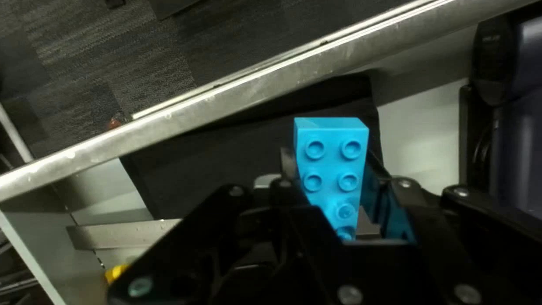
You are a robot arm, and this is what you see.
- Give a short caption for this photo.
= Gripper holding a toy brick
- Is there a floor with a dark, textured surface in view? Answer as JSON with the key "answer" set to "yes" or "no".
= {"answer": "yes"}
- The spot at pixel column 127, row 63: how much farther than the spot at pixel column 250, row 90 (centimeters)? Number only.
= 90.5
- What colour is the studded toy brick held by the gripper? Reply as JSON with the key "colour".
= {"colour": "blue"}
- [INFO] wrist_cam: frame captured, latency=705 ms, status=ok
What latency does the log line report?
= 705 ms
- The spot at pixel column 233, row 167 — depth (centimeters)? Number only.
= 25.1
